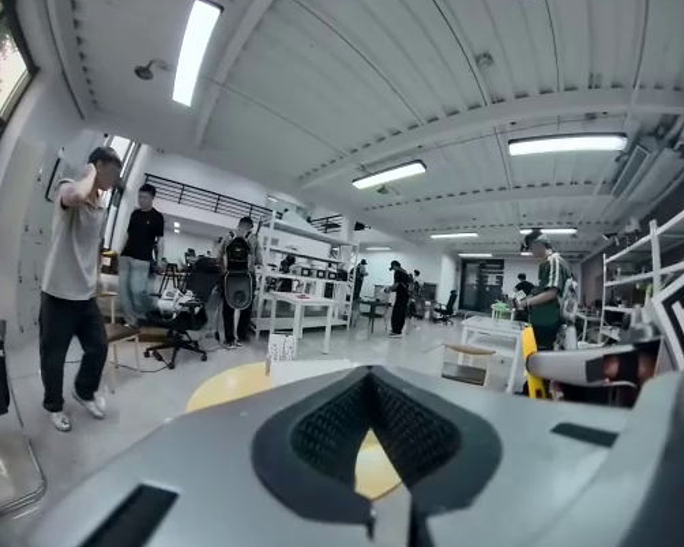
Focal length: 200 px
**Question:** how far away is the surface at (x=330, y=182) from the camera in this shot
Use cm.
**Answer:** 381

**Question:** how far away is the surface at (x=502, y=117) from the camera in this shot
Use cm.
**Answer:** 131

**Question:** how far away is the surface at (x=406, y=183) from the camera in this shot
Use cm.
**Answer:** 342

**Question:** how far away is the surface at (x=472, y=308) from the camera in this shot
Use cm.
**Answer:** 524

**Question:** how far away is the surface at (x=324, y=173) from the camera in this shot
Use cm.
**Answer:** 322

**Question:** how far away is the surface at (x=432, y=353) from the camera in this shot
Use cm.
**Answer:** 310

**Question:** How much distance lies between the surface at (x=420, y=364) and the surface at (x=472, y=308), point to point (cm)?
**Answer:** 372

